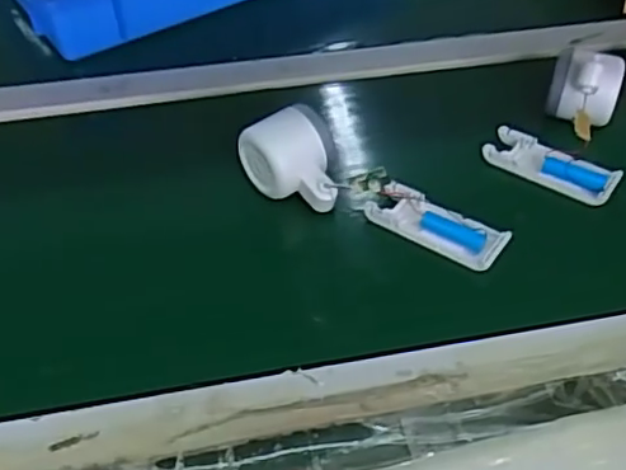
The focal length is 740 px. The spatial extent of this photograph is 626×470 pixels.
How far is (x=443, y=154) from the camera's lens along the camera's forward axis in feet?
1.943

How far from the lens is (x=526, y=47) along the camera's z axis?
2.348 ft

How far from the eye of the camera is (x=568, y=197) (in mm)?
566

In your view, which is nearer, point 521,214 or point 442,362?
point 442,362

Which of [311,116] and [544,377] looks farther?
[311,116]

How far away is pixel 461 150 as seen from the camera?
596mm

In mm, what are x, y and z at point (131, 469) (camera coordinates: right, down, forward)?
(-103, 133, 420)

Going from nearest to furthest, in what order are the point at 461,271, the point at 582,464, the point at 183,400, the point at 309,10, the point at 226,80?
the point at 582,464, the point at 183,400, the point at 461,271, the point at 226,80, the point at 309,10

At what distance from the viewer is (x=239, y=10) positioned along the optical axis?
81.9 centimetres

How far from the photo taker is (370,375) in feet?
1.498

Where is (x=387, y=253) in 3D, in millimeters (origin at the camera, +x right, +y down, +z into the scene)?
(57, 14, 554)

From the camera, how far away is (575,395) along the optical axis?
0.436 metres

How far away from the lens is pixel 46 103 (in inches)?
25.96

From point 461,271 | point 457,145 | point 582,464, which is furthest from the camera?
point 457,145

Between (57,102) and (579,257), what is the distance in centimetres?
45.6

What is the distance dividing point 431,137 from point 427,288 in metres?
0.132

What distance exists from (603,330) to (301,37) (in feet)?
1.645

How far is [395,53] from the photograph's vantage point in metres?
0.719

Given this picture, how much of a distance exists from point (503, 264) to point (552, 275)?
1.45 inches

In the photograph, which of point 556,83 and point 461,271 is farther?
point 556,83

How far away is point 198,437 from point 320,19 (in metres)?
0.550

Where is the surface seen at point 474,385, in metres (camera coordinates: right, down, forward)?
(0.100, 0.093, 0.450)

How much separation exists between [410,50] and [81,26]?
0.308 m
